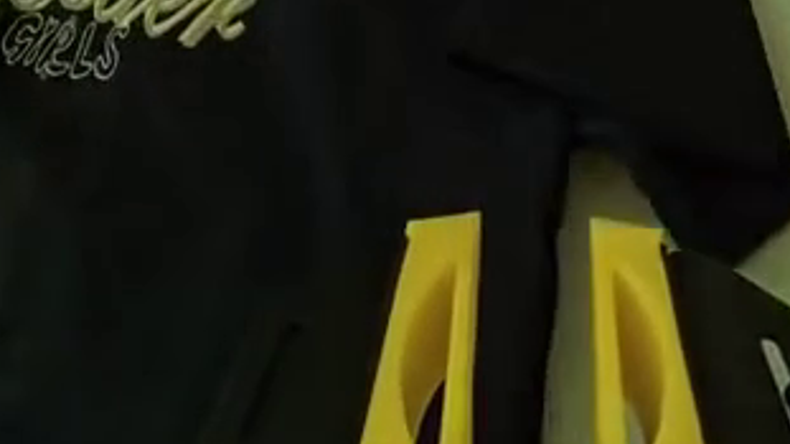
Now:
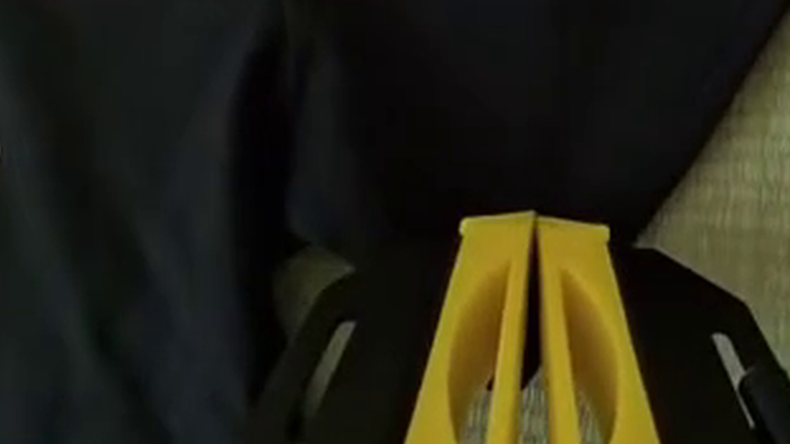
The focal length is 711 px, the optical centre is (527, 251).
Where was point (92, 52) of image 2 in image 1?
out of view
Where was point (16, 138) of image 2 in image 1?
out of view
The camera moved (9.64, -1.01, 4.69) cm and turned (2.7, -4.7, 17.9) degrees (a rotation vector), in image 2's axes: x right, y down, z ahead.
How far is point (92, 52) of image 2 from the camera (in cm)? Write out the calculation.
Match in image 1: out of view, so can't triangulate
Depth by eye ≈ 22.6 cm
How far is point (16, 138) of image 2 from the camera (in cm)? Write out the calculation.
Match in image 1: out of view, so can't triangulate
Depth by eye ≈ 22.8 cm
